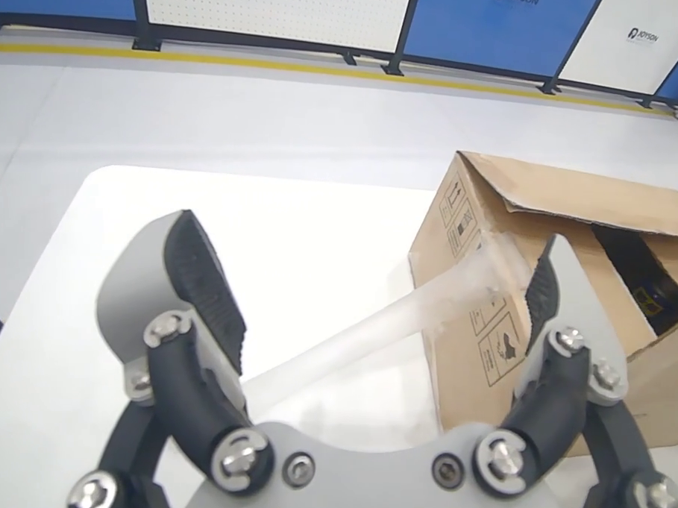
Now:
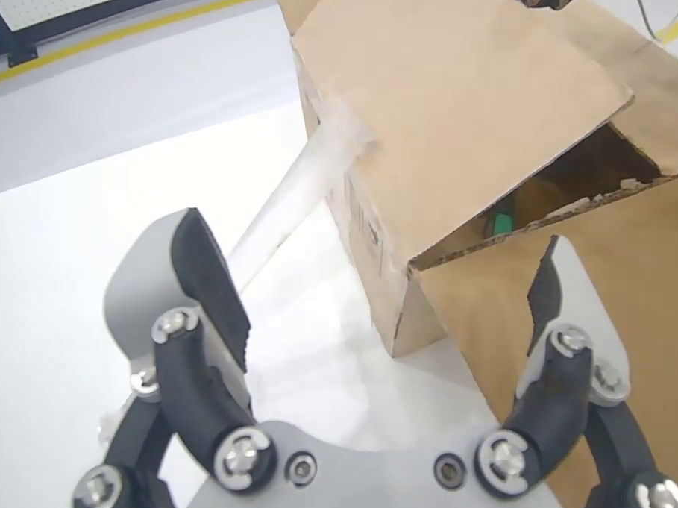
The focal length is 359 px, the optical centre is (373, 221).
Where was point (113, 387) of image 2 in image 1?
hidden
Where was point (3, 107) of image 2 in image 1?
[112, 77]
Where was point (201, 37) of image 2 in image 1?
[301, 90]
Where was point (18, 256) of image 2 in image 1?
[130, 229]
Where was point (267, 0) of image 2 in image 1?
[369, 82]
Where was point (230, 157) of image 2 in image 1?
[337, 216]
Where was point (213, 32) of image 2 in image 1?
[312, 89]
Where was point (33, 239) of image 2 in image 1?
[149, 220]
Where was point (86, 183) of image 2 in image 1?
[209, 189]
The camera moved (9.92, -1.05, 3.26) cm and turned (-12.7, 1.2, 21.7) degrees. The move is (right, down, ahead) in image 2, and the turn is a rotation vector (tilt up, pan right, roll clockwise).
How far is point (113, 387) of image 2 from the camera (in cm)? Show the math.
Same point in image 1: hidden, so can't triangulate
Estimated depth ≈ 28.2 cm
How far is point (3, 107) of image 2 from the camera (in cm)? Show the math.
Same point in image 1: (112, 77)
Lens distortion: too large to triangulate
Estimated depth ≈ 145.9 cm
